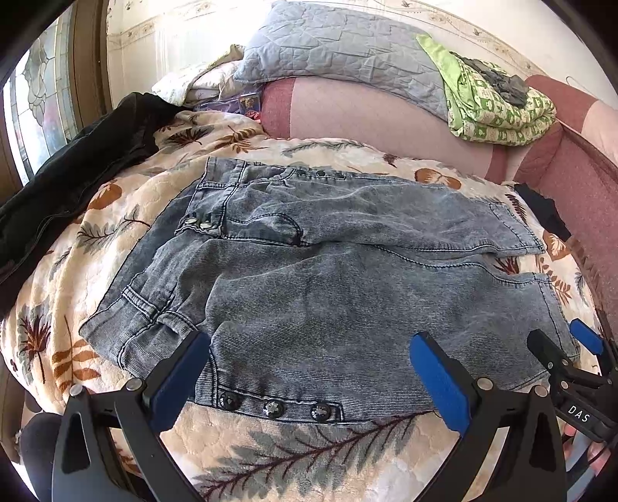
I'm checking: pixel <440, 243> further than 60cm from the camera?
nope

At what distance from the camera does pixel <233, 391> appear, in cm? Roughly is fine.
Pixel <233, 391> lies at roughly 14cm from the camera.

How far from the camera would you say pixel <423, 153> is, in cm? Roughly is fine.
Pixel <423, 153> is at a depth of 55cm.

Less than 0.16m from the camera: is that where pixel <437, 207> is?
nope

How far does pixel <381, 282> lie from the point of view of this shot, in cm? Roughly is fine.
Pixel <381, 282> has a depth from the camera of 24cm.

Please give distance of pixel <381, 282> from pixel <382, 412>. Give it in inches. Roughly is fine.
Pixel <382, 412> lies at a distance from pixel <381, 282> of about 5in.

